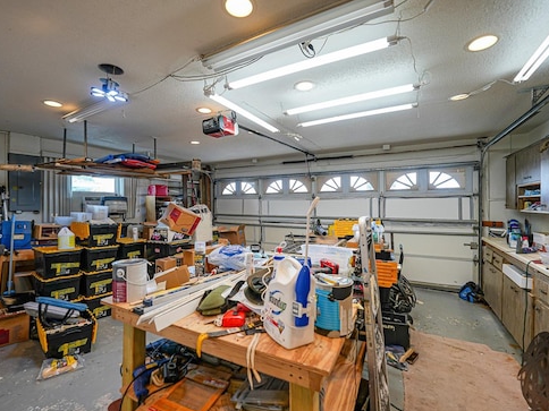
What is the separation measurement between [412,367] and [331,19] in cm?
315

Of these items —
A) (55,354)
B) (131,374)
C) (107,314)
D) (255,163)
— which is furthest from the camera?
(255,163)

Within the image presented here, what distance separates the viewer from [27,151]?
4.20m

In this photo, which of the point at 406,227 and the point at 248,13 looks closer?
the point at 248,13

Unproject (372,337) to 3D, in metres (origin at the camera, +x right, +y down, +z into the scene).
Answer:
(0.53, 0.73, 1.41)

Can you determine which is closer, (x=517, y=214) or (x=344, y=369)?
(x=344, y=369)

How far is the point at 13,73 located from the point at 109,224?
2.14 metres

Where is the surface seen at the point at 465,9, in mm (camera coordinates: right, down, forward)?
(1146, -1182, 1566)

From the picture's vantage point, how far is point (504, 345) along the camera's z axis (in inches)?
120

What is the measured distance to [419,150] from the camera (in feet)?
16.7

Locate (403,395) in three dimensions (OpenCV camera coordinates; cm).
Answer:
(112, 167, 227)

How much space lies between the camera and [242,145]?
5157mm

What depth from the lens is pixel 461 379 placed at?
2474 millimetres

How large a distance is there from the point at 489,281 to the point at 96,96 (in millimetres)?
5771

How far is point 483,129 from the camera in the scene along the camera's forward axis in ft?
13.8

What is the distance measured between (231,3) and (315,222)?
4.64m

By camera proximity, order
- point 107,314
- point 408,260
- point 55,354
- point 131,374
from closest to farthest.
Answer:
1. point 131,374
2. point 55,354
3. point 107,314
4. point 408,260

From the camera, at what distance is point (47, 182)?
173 inches

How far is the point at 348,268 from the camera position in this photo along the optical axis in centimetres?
177

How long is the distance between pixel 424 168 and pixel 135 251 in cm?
555

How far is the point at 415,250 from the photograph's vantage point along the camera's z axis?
5.18 m

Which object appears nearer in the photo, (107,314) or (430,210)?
(107,314)

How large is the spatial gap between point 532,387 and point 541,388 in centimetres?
6
